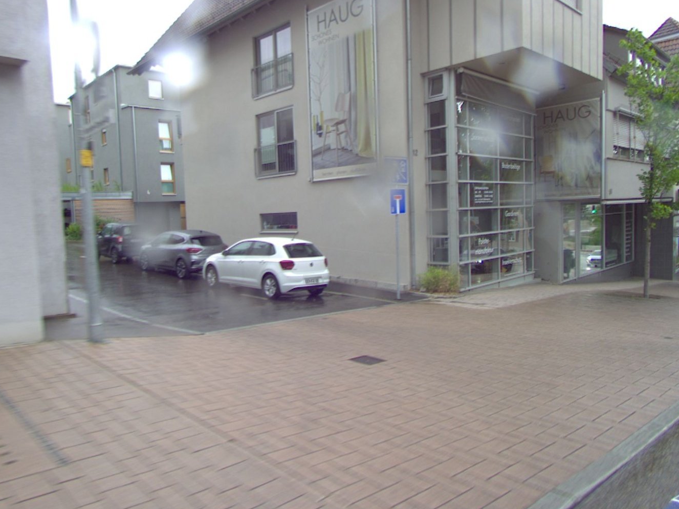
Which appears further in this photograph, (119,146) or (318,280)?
(119,146)

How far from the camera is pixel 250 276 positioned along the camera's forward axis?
12.9 meters

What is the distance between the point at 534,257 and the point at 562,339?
1094cm

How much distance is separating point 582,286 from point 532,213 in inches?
105

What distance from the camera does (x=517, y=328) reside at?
30.3 feet

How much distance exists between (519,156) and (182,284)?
12546 millimetres

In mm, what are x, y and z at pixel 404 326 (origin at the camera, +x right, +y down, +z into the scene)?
(1136, 1226, 9225)

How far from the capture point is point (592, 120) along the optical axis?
56.5 ft

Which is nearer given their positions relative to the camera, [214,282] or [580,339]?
[580,339]

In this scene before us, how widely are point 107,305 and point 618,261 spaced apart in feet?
76.3

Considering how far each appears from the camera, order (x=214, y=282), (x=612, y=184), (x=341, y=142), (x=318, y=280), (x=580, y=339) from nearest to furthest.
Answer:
1. (x=580, y=339)
2. (x=318, y=280)
3. (x=214, y=282)
4. (x=341, y=142)
5. (x=612, y=184)

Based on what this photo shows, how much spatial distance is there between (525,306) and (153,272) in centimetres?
1198

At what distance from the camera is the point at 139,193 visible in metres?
33.4

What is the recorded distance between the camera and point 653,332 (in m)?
9.58

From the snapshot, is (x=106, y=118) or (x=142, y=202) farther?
(x=142, y=202)

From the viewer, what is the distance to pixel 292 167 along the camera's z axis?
16798mm

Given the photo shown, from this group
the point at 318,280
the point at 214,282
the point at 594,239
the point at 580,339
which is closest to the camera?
the point at 580,339

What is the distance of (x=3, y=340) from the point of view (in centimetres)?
598

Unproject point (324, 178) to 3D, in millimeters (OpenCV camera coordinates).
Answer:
(-479, -2266, 15743)

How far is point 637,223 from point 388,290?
16229mm

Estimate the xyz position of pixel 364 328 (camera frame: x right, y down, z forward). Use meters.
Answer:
(0.41, 1.22, 8.85)

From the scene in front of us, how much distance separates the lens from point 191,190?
2112 cm

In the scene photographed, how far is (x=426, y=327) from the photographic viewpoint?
30.0 ft
